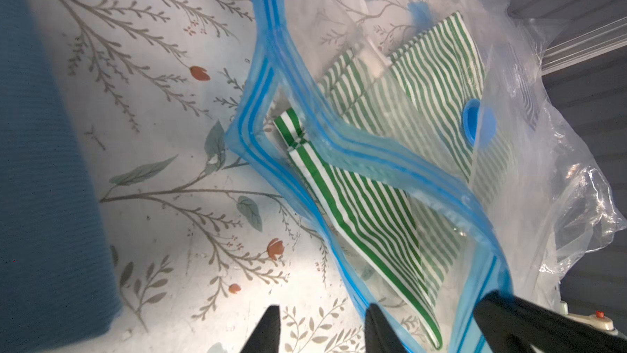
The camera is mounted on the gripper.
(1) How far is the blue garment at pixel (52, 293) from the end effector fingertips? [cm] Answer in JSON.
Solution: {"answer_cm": 8.5}
